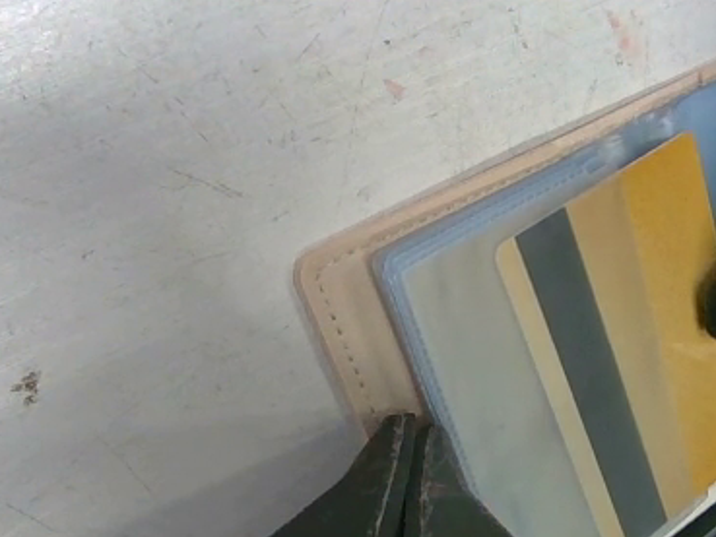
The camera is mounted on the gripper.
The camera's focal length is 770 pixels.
(1) What's the distance to the spot at 321,181 from the camera position? Tell me briefly.
Solution: Around 138 mm.
(2) Measure how much further back the spot at 654,49 is relative to the spot at 373,33. Tell me briefly.
Solution: It's 25 mm farther away.
(3) Is the frosted sleeve at 493,373 farther from the camera than the spot at 282,45, or is it the other way around? Tell me briefly.
Solution: It's the frosted sleeve at 493,373.
(4) How far is the spot at 282,45 from the frosted sleeve at 493,373? Tell me briefly.
Solution: That's roughly 74 mm.
